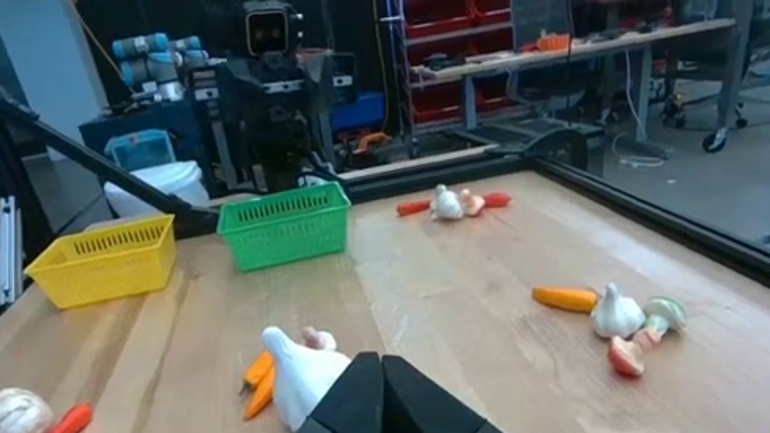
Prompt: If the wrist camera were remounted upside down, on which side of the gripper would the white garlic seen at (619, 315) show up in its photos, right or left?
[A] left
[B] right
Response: [A]

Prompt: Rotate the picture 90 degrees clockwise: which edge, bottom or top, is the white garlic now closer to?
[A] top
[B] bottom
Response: [B]

